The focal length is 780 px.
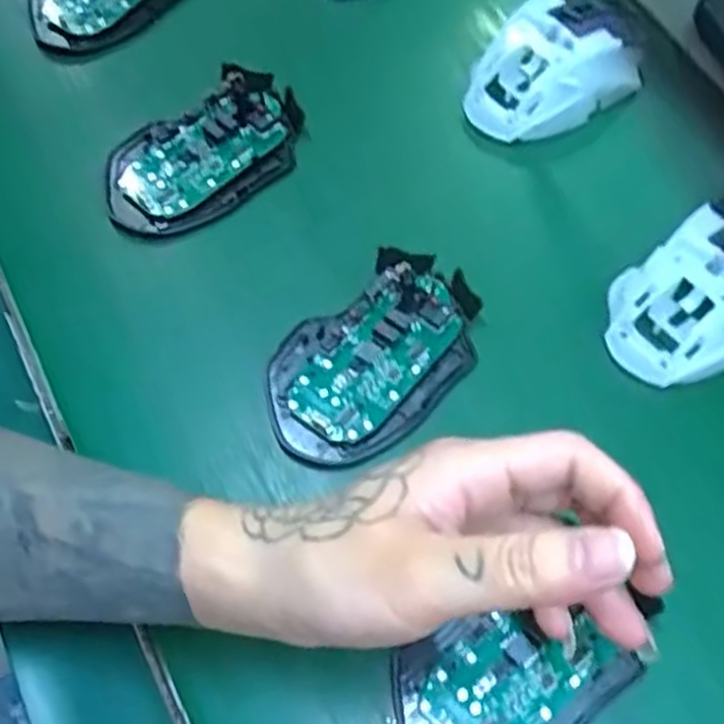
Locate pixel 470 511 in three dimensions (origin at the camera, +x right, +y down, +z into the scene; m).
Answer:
(0.034, 0.047, 0.239)

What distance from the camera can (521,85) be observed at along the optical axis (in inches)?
17.95

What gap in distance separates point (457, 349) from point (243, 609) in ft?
0.59

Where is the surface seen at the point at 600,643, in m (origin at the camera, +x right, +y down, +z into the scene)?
(0.096, 0.114, 0.302)

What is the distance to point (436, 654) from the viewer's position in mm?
297

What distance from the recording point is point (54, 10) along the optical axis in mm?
498

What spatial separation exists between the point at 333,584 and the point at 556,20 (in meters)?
0.35

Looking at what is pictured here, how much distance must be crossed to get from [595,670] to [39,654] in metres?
0.22

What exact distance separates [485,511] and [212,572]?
0.09m

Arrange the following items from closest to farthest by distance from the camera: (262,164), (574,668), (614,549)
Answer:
(614,549) < (574,668) < (262,164)

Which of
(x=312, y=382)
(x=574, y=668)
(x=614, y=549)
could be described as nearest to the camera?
(x=614, y=549)

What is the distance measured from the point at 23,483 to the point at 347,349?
158mm

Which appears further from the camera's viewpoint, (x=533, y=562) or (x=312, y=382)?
(x=312, y=382)

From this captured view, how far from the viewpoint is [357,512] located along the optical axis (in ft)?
0.77

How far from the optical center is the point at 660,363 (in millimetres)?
367

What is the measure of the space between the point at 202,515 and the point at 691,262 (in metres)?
0.25

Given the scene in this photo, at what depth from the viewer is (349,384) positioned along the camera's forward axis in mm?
363

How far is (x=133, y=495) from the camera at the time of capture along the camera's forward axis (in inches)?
10.35

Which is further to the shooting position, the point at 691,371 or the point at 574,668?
the point at 691,371

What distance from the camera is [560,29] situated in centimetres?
44.6

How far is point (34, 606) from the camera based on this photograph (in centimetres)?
28.3

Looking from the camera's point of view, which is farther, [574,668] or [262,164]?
[262,164]

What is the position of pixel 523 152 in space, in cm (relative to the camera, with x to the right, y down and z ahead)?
(9.0, -11.4, 46.1)
